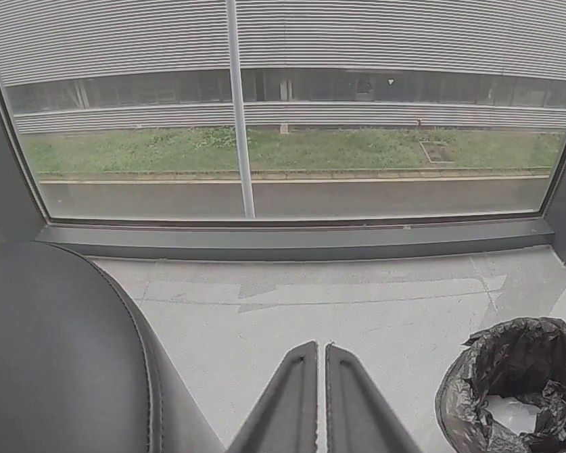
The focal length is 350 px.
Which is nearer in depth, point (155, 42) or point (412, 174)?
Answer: Closer: point (155, 42)
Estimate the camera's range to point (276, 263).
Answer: About 32.9 inches from the camera.
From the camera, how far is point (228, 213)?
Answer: It's 34.1 inches away.
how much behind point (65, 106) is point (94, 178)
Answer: By about 4.7 inches.
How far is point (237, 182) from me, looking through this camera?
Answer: Around 31.7 inches.
